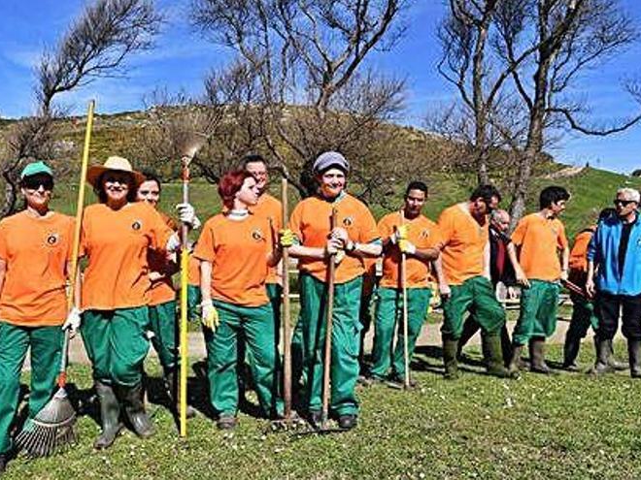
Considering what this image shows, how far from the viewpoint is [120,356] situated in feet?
18.0

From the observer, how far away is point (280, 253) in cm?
592

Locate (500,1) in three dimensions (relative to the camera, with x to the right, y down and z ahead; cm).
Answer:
(404, -536, 1743)

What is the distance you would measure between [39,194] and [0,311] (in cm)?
83

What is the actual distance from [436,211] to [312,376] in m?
32.3

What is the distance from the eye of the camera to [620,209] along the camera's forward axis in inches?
330

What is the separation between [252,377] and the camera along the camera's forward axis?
6.75 metres

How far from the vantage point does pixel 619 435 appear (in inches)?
232

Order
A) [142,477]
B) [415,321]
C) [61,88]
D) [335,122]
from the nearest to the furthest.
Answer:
[142,477] → [415,321] → [335,122] → [61,88]

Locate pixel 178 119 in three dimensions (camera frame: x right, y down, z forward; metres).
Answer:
(-3.56, -3.01, 19.16)

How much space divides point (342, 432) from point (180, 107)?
16659 millimetres

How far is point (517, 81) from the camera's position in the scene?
17.5m

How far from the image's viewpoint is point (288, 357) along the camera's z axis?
587 cm

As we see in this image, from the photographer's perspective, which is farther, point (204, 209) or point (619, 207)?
point (204, 209)

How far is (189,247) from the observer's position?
255 inches

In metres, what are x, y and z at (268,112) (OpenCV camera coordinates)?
(-1.22, -3.00, 18.02)

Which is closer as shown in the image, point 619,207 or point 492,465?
point 492,465

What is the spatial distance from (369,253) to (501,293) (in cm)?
1105

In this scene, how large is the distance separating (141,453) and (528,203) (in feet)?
68.7

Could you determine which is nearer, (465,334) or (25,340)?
(25,340)

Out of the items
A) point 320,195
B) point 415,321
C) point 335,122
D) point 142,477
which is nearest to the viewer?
point 142,477

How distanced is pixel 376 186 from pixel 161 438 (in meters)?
13.0

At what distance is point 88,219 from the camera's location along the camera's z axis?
5509 millimetres
